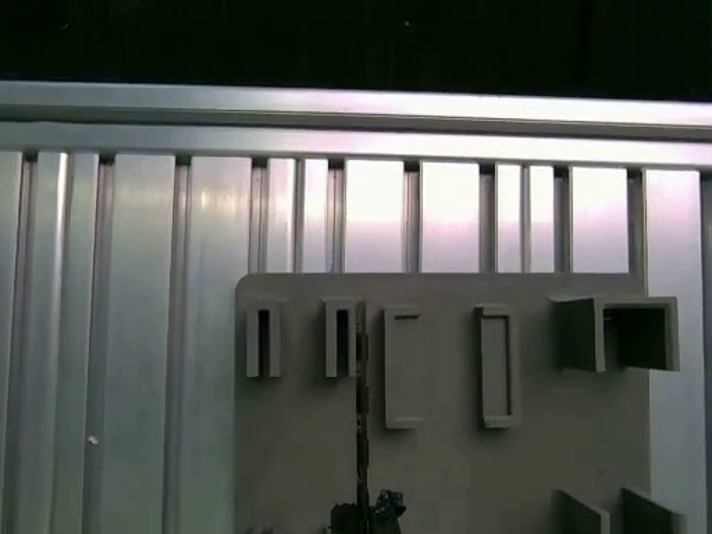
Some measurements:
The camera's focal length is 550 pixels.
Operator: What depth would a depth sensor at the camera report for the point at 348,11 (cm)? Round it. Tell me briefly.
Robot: Around 113cm.
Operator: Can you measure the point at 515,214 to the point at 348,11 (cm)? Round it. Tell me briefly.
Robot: They're about 98cm apart.
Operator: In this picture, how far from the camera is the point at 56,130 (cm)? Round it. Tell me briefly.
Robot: Somewhere near 28cm.
